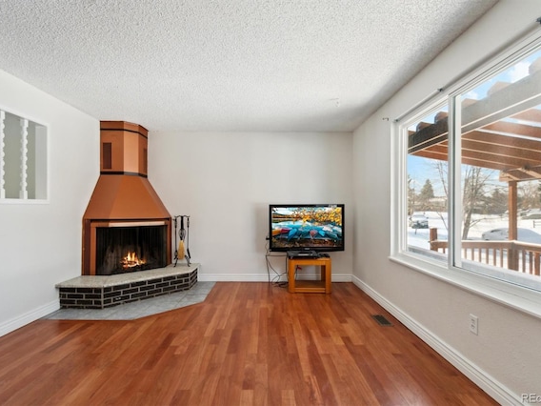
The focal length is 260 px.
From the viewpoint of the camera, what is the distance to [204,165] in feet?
14.1

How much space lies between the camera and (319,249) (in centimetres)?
384

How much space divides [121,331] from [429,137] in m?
3.44

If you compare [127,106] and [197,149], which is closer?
[127,106]

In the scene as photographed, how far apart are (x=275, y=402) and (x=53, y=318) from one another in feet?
8.66

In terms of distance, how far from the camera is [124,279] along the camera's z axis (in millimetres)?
3338

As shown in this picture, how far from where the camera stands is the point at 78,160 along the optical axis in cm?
344

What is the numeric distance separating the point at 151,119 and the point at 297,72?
2.31m

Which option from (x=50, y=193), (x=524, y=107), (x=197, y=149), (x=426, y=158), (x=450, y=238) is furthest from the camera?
(x=197, y=149)

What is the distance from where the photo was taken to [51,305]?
9.94ft

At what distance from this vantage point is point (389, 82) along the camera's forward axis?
259cm

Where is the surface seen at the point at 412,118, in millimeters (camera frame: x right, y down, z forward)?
(1435, -848, 2617)

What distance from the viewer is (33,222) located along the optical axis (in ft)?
9.15

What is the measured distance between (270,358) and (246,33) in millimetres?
2386

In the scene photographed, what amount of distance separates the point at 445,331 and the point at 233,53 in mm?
2710

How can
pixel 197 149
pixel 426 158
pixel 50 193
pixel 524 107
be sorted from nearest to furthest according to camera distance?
pixel 524 107 → pixel 426 158 → pixel 50 193 → pixel 197 149

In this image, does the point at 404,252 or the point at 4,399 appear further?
the point at 404,252

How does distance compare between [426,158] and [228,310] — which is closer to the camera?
[426,158]

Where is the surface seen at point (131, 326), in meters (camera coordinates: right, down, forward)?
(-1.36, 1.21, 2.65)

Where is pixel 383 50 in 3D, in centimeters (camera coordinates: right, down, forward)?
(88, -119, 204)

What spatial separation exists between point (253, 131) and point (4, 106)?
2791mm

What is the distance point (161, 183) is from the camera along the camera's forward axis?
429 centimetres

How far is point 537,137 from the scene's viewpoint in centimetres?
144
